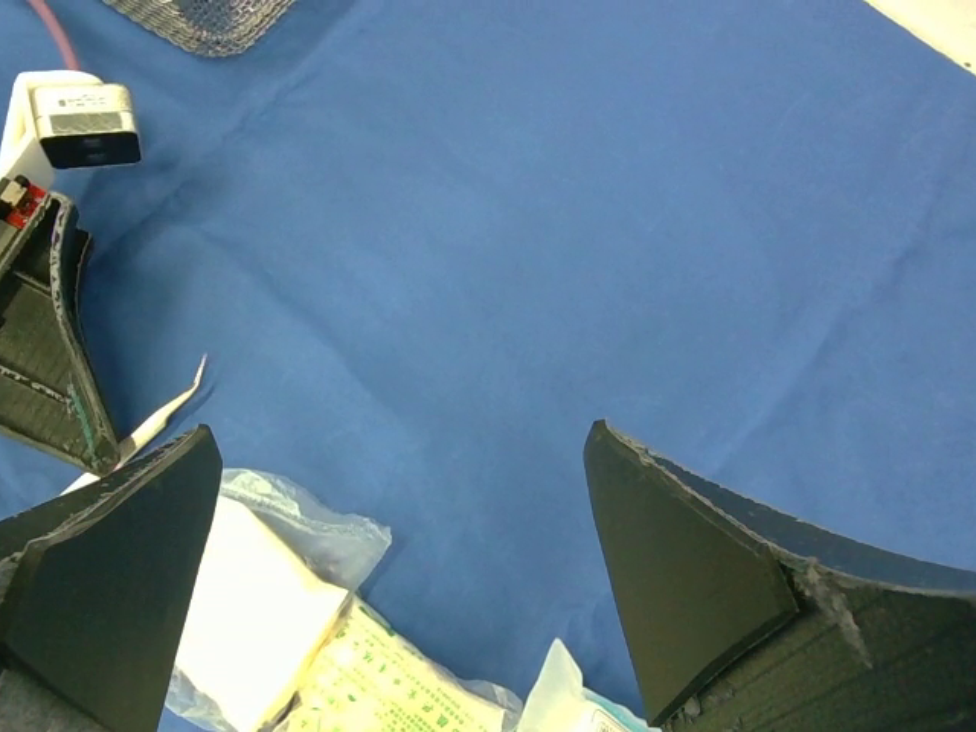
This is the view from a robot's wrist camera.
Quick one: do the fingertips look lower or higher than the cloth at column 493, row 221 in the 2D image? In the 2D image, the fingertips appear lower than the cloth at column 493, row 221.
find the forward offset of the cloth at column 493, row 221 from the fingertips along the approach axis 21.2 cm along the approach axis.
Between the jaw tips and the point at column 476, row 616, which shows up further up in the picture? In the picture, the jaw tips appear further up.
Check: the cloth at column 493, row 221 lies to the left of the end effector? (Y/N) N
